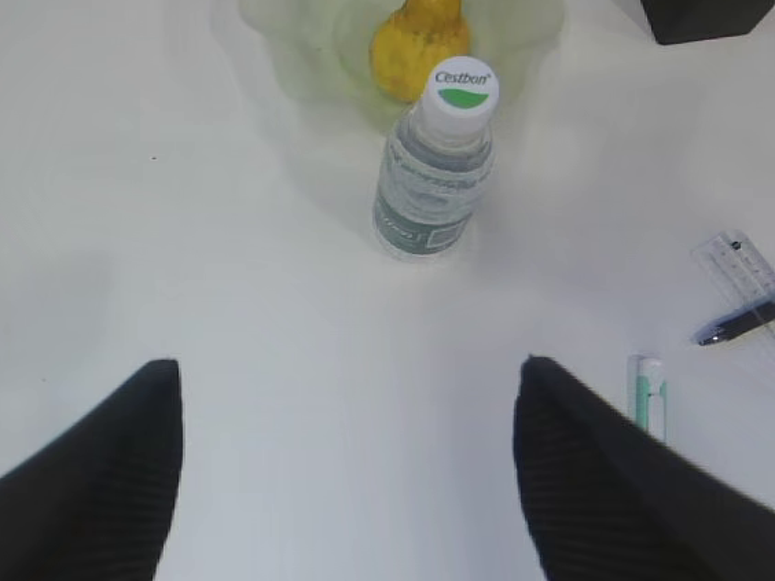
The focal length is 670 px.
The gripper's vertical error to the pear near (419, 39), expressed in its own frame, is 1.2 inches up.
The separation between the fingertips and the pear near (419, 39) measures 13.9 inches.
